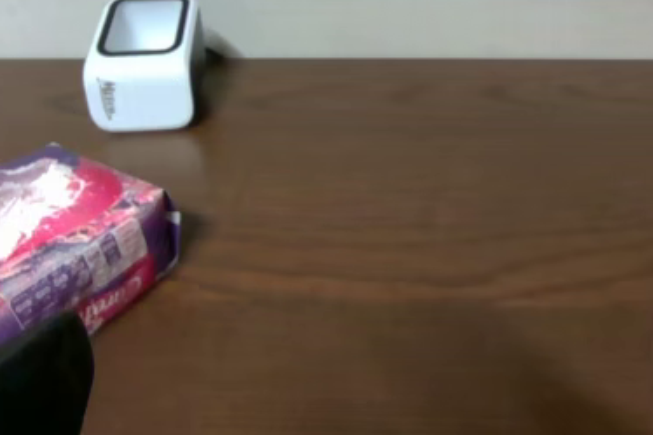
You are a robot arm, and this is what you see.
Depth reading at the snack at column 46, row 241 in cm?
=> 28.1cm.
Horizontal alignment with the snack at column 46, row 241 requires moving which way, left or right?
=> Left.
